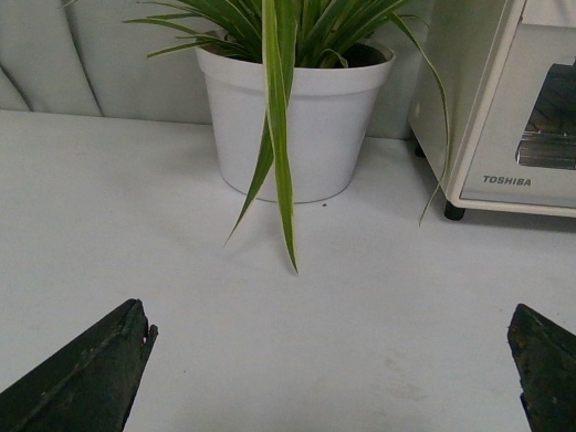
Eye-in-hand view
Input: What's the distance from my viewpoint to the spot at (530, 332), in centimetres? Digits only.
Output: 9.0
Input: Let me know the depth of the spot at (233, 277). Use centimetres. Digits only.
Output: 32.9
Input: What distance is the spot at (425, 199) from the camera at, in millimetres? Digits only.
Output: 459
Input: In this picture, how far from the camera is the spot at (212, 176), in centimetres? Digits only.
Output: 47.4
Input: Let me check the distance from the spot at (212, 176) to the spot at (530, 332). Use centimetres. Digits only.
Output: 41.1
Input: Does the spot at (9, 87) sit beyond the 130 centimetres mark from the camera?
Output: No.
